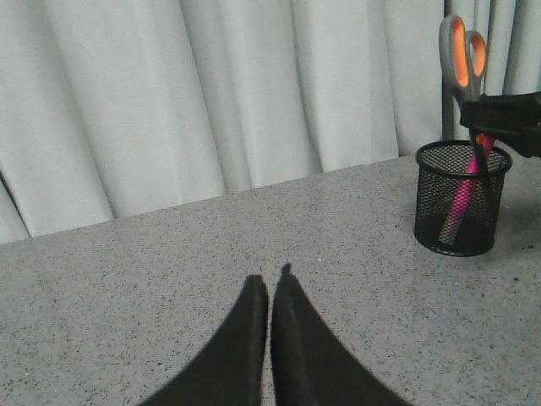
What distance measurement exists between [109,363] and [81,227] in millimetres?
256

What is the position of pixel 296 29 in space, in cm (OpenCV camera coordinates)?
(3.4, -21.2, 56.7)

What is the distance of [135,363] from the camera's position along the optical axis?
0.354 m

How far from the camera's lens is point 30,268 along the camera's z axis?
48.9 centimetres

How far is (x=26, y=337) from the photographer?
1.285ft

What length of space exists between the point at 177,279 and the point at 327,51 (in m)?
0.352

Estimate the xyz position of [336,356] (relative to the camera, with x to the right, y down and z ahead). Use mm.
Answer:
(12, 30, 75)

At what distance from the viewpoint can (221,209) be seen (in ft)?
1.869

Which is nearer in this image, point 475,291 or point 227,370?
point 227,370

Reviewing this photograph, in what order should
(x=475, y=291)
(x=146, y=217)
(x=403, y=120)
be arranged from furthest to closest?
1. (x=403, y=120)
2. (x=146, y=217)
3. (x=475, y=291)

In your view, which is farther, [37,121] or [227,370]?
[37,121]

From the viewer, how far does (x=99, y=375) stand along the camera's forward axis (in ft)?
1.134

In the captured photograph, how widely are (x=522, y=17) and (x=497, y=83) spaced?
0.338ft

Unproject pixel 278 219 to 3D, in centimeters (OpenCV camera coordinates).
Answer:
(1.0, 4.3, 53.4)

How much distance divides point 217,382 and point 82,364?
35.1 cm

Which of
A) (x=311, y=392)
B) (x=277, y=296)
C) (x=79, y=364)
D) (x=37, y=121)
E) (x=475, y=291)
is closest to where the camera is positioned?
(x=311, y=392)

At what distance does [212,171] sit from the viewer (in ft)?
1.915

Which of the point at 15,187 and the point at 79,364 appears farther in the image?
the point at 15,187

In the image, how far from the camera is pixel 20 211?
53.5cm

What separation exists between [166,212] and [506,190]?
1.471ft

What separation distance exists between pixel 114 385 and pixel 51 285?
0.573 ft

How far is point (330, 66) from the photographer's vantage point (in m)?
0.573

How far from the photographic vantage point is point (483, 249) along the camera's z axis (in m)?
0.429
